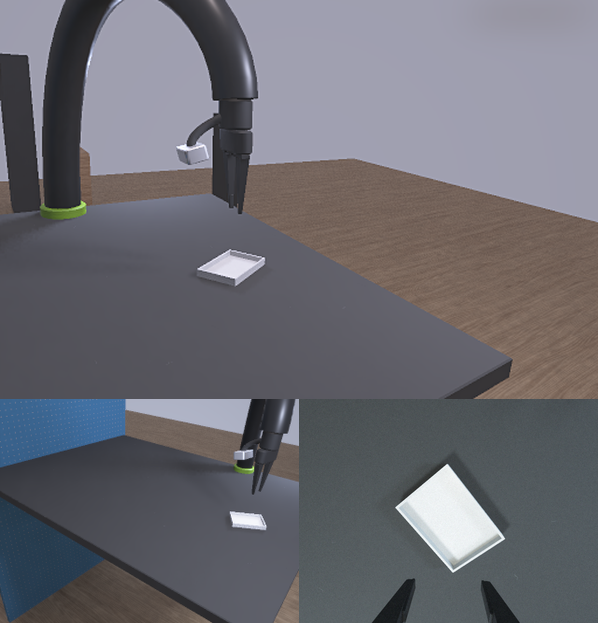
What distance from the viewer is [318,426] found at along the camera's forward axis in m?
0.18

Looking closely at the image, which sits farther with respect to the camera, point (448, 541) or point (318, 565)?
point (318, 565)

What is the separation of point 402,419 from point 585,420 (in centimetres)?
17.5

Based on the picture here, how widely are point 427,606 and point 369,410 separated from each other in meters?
0.24

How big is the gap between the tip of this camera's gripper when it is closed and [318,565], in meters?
0.22

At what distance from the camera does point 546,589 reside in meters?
0.21

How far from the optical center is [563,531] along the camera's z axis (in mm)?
190

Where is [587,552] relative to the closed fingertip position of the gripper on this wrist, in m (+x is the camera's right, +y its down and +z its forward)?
(0.159, 0.006, 0.097)

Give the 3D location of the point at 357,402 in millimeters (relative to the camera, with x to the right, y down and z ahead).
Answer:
(-90, -109, 170)

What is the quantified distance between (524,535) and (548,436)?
0.10 m

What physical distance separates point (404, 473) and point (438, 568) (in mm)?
122

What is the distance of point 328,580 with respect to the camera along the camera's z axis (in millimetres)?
232

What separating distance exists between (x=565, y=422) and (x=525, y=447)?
0.04 metres

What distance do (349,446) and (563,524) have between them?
9.73 inches

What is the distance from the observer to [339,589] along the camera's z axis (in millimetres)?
235

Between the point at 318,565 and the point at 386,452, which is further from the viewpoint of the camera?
the point at 318,565

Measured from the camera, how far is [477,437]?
0.17 meters

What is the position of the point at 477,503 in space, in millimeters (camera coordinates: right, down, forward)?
(30, -8, 176)

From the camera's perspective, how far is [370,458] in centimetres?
18.4

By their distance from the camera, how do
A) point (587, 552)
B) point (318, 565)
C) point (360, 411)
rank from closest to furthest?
point (360, 411) → point (587, 552) → point (318, 565)

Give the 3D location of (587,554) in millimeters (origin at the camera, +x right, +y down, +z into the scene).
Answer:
(159, 49, 194)

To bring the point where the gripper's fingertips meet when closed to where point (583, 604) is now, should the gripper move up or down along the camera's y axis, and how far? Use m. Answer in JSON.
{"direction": "down", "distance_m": 0.076}

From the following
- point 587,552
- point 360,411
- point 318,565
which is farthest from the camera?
point 318,565

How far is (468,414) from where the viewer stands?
165mm

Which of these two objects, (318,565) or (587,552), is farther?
(318,565)

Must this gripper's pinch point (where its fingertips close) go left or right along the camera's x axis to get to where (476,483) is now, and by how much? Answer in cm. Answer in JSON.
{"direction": "right", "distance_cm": 3.1}

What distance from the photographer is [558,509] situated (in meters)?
0.18
